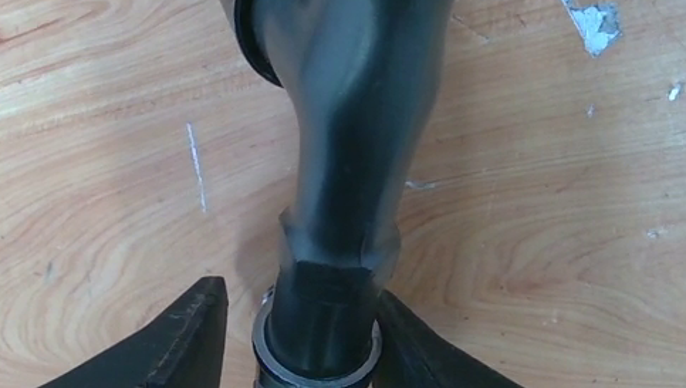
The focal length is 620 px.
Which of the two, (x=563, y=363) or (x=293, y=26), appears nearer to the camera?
(x=293, y=26)

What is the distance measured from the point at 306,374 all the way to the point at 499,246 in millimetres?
54

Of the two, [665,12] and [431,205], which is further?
[431,205]

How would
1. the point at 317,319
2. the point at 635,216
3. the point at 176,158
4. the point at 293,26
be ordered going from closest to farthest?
the point at 293,26, the point at 317,319, the point at 635,216, the point at 176,158

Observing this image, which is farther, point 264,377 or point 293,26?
point 264,377

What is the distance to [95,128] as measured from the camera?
0.515 ft

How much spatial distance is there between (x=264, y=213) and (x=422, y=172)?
41mm

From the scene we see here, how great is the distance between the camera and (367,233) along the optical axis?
0.092m

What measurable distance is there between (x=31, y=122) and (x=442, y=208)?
0.111 meters

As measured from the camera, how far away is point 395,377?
108 mm

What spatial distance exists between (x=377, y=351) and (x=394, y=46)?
6.8 centimetres

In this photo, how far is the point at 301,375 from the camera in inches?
4.49

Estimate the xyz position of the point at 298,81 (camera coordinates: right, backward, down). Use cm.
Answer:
(-0.6, -8.2, -1.5)

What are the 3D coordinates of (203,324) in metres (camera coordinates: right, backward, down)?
(-0.027, -0.115, 0.025)

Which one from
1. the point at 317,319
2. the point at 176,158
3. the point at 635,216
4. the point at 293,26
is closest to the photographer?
the point at 293,26

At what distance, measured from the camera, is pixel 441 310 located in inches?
5.85

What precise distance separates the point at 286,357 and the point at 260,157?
5.3 centimetres

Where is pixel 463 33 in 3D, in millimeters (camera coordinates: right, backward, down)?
(24, -128, -32)

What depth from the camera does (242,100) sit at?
144 mm

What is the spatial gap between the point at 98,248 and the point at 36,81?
0.048 m

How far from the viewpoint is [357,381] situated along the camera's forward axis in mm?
116

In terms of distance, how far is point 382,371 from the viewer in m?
0.123

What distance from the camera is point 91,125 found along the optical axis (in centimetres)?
15.7
